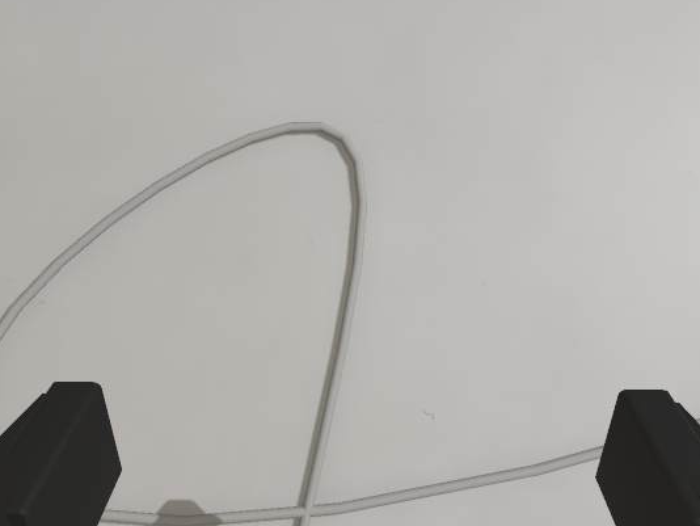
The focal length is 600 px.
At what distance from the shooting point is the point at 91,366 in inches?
7.13

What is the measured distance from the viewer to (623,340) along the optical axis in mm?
189

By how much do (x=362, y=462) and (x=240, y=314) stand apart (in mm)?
58

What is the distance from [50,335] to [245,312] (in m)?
0.059

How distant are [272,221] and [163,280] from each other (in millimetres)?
38

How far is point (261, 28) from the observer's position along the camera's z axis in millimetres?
200

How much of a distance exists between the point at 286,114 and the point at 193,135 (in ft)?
0.100

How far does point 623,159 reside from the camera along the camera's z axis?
198 millimetres

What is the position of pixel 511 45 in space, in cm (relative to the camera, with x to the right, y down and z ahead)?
(5.5, -7.4, 20.3)

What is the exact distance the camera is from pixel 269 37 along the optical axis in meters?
0.199

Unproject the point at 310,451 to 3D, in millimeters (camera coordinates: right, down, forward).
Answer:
(-12, 56, 180)

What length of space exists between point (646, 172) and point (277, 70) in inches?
4.98

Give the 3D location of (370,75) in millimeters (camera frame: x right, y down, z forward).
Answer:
(7, -62, 199)

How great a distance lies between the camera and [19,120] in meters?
0.191

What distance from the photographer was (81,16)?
0.648 ft

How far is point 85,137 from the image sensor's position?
191mm

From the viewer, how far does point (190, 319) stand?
0.605 feet
